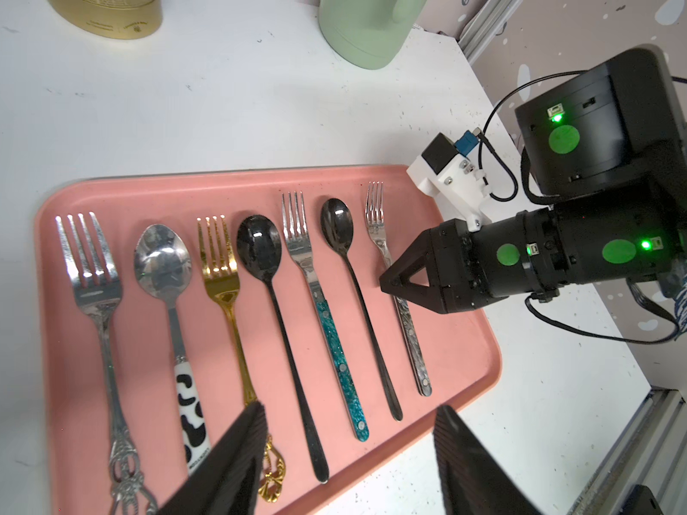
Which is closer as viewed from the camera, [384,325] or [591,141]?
[591,141]

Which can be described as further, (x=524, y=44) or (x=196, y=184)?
(x=524, y=44)

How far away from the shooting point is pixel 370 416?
0.857 feet

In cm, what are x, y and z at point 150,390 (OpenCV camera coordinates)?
(-13.5, 8.7, 20.8)

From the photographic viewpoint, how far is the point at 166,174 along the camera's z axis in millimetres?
269

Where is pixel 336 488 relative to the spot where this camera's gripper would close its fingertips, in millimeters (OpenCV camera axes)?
(-8, 117, 129)

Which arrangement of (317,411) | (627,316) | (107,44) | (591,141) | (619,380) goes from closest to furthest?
(591,141), (317,411), (107,44), (619,380), (627,316)

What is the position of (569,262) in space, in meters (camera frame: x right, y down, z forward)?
(0.149, 0.003, 0.184)

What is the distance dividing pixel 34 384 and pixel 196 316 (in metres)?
0.095

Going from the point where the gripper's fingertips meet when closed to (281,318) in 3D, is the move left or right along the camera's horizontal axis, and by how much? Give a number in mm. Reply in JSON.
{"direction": "left", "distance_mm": 57}

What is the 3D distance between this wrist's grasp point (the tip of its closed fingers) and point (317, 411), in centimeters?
16.7

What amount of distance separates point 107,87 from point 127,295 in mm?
194

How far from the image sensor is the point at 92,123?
0.259 metres

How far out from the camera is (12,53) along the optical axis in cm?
25.4

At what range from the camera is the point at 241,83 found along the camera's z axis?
34.0 cm

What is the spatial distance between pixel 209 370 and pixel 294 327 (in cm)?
7.3

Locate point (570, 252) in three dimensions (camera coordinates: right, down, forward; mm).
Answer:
(147, -3, 182)

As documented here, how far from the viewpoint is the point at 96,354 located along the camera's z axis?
20.4cm

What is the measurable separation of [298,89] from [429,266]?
11.03 inches

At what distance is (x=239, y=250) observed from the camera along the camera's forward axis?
255 mm

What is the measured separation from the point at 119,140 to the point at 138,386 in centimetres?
20.0

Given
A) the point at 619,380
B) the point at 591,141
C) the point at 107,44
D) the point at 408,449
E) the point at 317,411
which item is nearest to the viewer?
the point at 591,141

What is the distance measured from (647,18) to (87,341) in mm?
773

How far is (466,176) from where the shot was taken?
10.30 inches

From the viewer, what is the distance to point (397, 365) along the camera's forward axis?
28.9 centimetres

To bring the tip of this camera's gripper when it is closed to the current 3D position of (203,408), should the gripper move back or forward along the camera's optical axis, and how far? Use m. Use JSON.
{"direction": "forward", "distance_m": 0.120}
